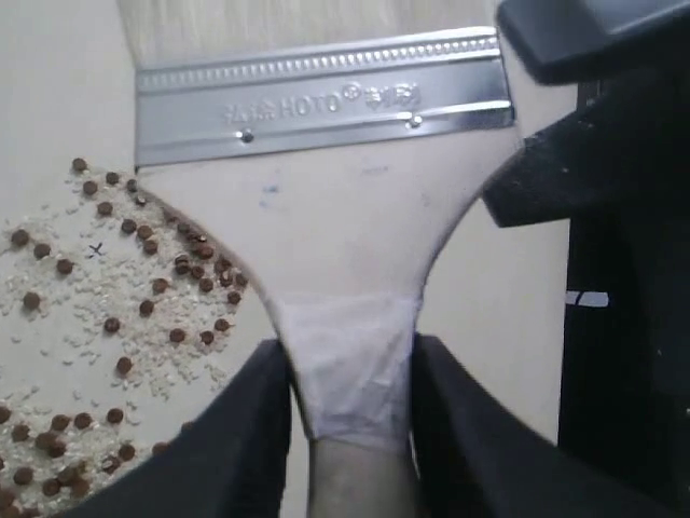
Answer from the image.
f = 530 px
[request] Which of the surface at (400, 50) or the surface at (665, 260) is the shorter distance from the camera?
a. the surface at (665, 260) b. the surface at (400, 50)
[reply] b. the surface at (400, 50)
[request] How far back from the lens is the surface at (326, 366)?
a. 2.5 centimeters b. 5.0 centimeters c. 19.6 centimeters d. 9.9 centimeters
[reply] d. 9.9 centimeters
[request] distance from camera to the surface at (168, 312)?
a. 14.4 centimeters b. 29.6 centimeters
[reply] b. 29.6 centimeters
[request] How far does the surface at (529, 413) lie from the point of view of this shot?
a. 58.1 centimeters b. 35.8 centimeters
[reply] b. 35.8 centimeters
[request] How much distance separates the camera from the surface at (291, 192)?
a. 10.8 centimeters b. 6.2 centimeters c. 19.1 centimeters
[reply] a. 10.8 centimeters
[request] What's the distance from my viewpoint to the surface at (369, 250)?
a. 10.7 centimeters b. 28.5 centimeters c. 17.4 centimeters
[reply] a. 10.7 centimeters
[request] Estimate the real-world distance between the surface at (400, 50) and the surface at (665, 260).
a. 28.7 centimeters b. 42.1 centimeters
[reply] b. 42.1 centimeters
